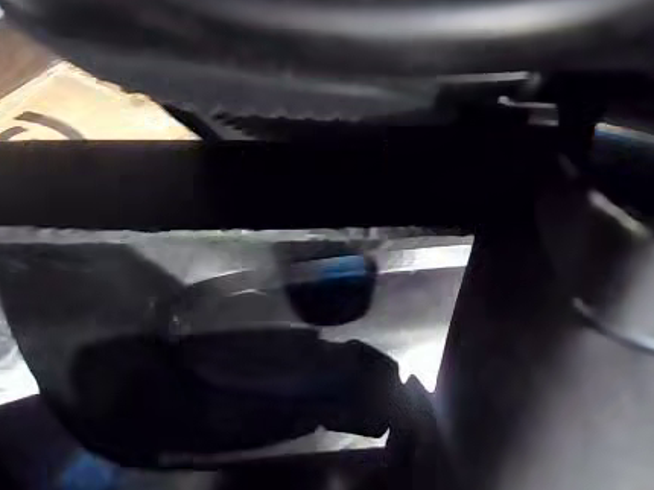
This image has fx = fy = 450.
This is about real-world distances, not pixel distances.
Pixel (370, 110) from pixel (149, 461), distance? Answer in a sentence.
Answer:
The distance separating pixel (370, 110) and pixel (149, 461) is roughly 142 mm.
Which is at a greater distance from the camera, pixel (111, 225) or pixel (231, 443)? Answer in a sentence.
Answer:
Ranking pixel (111, 225) and pixel (231, 443) by depth, the farther comes out as pixel (231, 443).
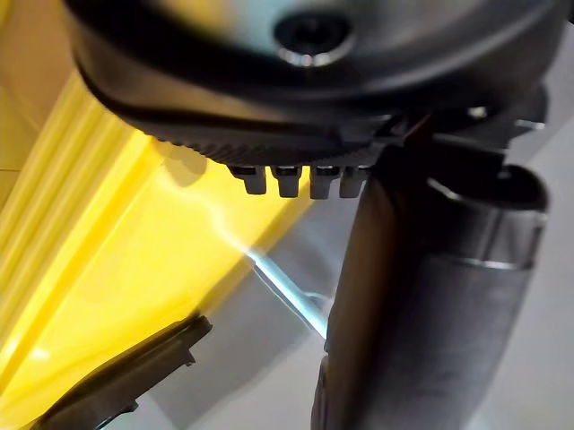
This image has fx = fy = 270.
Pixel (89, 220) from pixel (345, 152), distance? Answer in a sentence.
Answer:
The distance separating pixel (89, 220) and pixel (345, 152) is roughly 158 mm.
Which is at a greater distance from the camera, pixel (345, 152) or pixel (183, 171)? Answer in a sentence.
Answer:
Ranking pixel (345, 152) and pixel (183, 171) by depth, the farther comes out as pixel (183, 171).
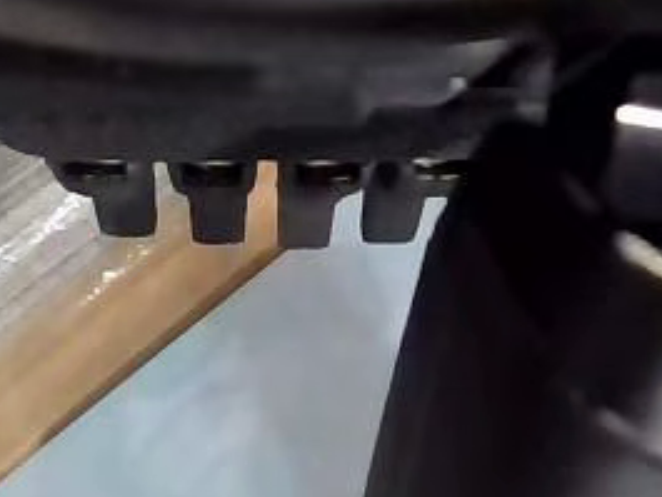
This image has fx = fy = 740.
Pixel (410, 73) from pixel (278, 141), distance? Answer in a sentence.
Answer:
The distance separating pixel (410, 73) and pixel (278, 141) is roughly 24 mm.
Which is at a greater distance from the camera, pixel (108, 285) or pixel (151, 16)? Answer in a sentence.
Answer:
Ranking pixel (108, 285) and pixel (151, 16) by depth, the farther comes out as pixel (108, 285).
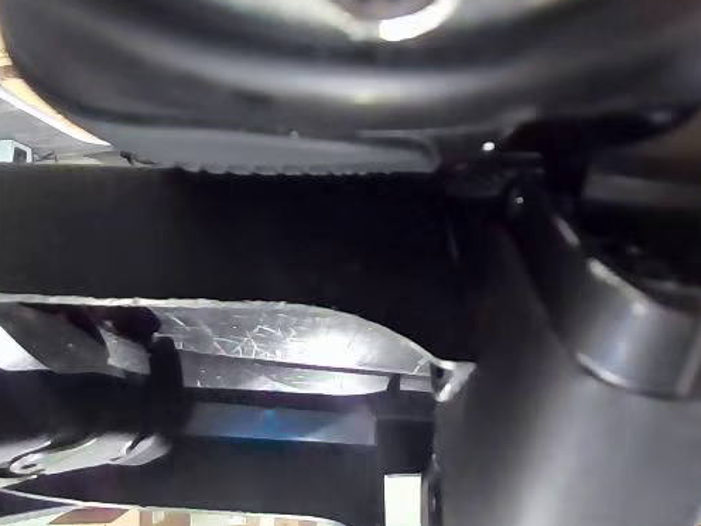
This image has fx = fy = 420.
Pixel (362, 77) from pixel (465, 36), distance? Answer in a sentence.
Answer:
The distance separating pixel (362, 77) and pixel (465, 36) is roughly 13 mm.
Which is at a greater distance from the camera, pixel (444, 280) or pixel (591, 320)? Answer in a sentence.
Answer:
Ranking pixel (444, 280) and pixel (591, 320) by depth, the farther comes out as pixel (444, 280).
